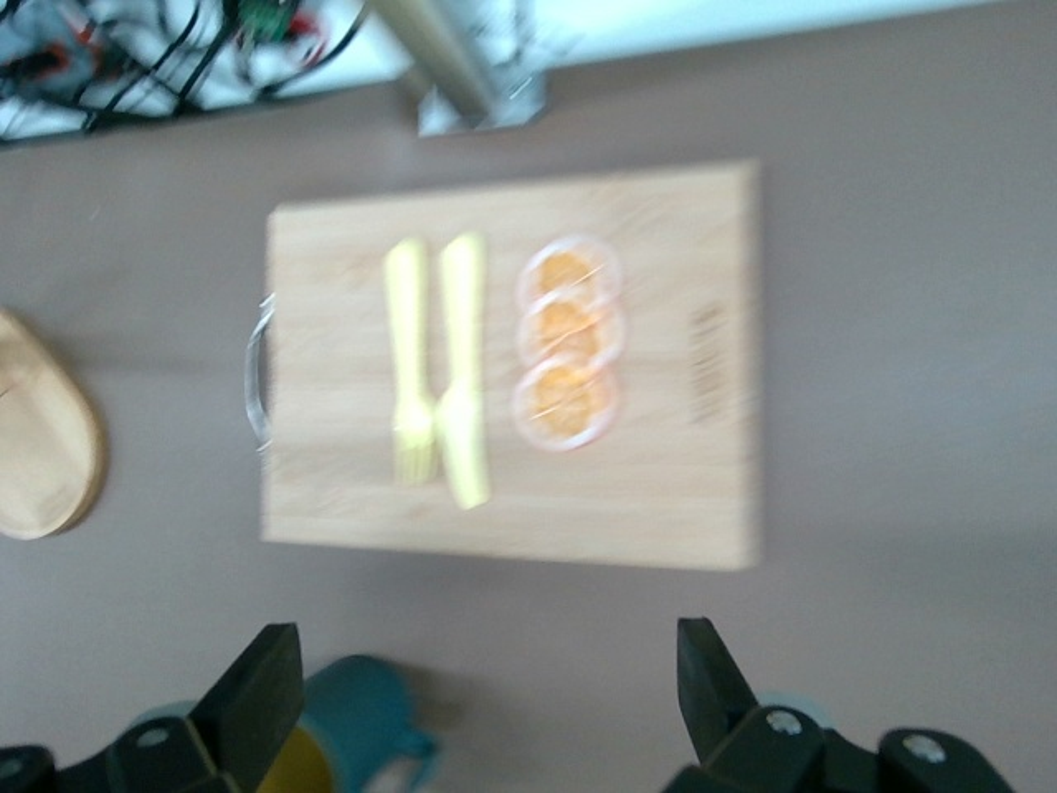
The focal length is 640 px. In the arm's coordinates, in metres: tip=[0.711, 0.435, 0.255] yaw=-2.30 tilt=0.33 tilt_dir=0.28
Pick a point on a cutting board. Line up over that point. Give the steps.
Cutting board: pixel (663, 494)
Where the gripper would land: (619, 517)
Offset right in the image ≈ 0.026 m
Offset up in the image ≈ 0.013 m
Image right, in the arm's axes = (cos(yaw), sin(yaw)) = (cos(-2.30), sin(-2.30)) = (-0.666, -0.746)
Image up, in the arm's axes = (-sin(yaw), cos(yaw)) = (0.746, -0.666)
Move = offset right * image right + offset up * image up = 0.026 * (-0.666, -0.746) + 0.013 * (0.746, -0.666) = (-0.008, -0.028) m
Goal = tip + move = (0.711, 0.435) + (-0.008, -0.028) = (0.703, 0.407) m
Length of the move = sqrt((-0.008)^2 + (-0.028)^2) = 0.029 m
Already lined up (within 0.02 m)? 0.029 >= 0.02, so no
